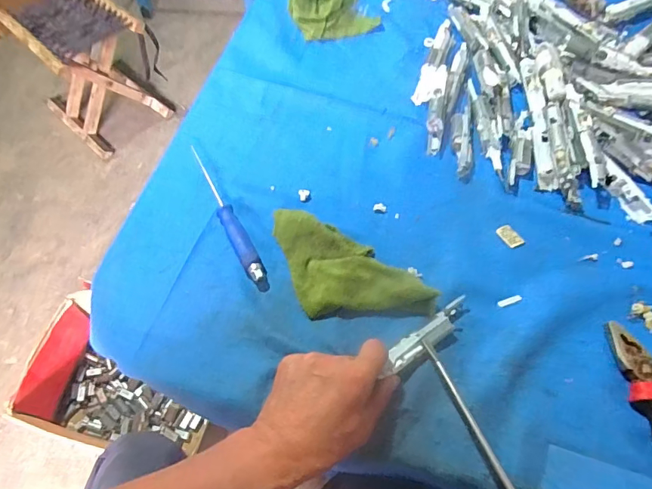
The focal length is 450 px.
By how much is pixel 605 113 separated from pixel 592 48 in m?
0.081

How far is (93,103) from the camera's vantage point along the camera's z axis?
132.3 centimetres

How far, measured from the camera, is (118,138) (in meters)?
1.405

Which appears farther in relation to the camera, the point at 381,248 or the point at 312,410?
the point at 381,248

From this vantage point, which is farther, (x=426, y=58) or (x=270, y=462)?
(x=426, y=58)

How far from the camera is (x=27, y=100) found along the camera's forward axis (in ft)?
4.823

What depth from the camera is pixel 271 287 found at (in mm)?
429

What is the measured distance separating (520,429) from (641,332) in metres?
0.152

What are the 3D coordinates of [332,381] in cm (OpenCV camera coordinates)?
(0.4, 10.2, 32.7)

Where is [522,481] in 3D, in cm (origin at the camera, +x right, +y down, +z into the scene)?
(15.1, 18.4, 34.5)

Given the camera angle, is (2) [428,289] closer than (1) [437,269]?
Yes

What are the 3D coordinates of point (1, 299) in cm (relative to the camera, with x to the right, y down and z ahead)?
(-83.5, 14.1, 108.3)

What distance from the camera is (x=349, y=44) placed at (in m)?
0.624

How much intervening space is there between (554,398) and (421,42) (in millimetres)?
462

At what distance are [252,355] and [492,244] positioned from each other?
10.28 inches

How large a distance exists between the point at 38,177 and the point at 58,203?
0.139 meters

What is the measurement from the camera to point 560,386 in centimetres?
38.8

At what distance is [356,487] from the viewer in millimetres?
469

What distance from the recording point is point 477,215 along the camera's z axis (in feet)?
1.587

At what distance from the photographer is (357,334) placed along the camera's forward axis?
407mm

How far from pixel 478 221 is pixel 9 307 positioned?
1131mm

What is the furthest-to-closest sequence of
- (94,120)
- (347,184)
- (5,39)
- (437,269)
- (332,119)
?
(5,39)
(94,120)
(332,119)
(347,184)
(437,269)

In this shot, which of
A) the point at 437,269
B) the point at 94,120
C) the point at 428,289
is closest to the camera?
the point at 428,289
